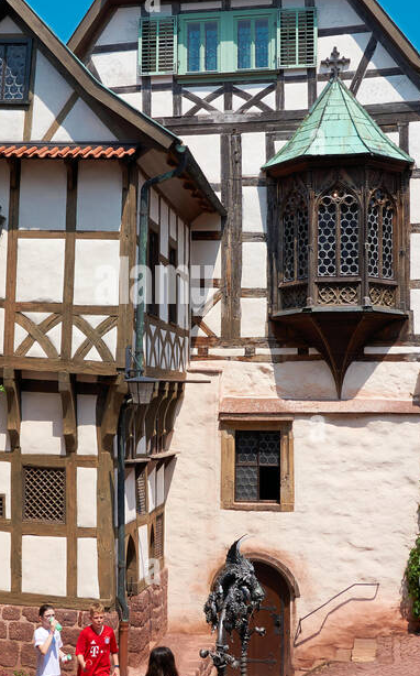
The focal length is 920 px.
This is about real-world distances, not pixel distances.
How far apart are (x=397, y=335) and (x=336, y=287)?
63.4 inches

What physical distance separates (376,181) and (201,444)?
231 inches

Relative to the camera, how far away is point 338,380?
1722 centimetres

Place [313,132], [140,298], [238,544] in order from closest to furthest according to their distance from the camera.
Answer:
[238,544]
[140,298]
[313,132]

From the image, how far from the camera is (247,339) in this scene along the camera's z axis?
57.7 feet

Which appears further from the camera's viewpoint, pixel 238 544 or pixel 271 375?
pixel 271 375

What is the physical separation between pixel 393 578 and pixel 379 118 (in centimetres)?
853

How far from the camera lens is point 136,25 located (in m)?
17.9

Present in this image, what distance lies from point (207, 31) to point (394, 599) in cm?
1128

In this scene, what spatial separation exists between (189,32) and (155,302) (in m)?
6.15

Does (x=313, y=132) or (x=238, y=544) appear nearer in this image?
(x=238, y=544)

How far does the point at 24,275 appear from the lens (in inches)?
527

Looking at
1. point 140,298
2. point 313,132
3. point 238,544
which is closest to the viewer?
point 238,544

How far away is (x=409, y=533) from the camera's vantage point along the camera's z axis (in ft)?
55.9

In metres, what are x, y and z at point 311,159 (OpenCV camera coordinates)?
(1.78, -3.15, 16.25)

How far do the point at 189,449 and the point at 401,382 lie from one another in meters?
4.19

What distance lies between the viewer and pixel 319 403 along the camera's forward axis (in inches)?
682

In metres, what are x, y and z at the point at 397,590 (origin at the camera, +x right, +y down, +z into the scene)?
(3.43, 4.63, 17.05)

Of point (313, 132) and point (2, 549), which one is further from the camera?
point (313, 132)

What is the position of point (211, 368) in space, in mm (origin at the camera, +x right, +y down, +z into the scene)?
(22, 578, 17612)

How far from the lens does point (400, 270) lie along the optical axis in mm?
17026

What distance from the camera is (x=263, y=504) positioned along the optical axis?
17.4 meters

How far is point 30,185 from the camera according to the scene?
1356 centimetres
